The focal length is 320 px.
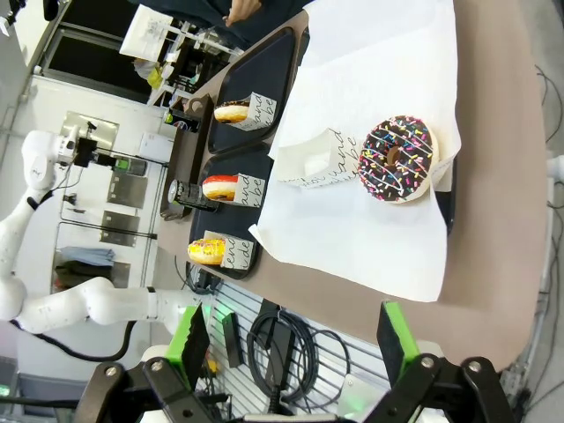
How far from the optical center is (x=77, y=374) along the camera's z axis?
3.157 metres

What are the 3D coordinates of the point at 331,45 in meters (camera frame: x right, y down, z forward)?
(0.086, -0.277, 0.451)

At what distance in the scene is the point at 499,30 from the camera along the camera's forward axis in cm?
24.4

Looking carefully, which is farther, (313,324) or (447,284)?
(313,324)

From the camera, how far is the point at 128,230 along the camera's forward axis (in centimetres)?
362.5

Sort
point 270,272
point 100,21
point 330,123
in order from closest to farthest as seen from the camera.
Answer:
point 330,123, point 270,272, point 100,21

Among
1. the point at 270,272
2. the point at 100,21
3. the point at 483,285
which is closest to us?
the point at 483,285

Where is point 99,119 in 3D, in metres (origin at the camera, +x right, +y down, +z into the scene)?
(-2.030, -1.163, 3.156)

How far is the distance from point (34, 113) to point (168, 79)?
1898 mm

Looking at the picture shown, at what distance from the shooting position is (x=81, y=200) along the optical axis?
3293 mm

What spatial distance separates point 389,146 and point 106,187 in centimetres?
378.1

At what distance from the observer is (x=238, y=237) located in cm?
61.5

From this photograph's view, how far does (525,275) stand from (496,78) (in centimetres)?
19.7

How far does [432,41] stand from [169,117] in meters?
0.712

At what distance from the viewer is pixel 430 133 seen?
0.935 feet

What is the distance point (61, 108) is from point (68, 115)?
0.421 feet

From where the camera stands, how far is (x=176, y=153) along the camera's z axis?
991mm

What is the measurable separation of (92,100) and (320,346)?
12.090ft

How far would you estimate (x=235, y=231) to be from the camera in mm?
622

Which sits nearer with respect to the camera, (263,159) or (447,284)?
(447,284)

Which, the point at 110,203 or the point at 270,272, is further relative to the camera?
the point at 110,203

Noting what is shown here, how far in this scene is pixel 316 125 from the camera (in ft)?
1.453

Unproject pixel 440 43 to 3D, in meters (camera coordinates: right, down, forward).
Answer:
(0.186, -0.203, 0.295)
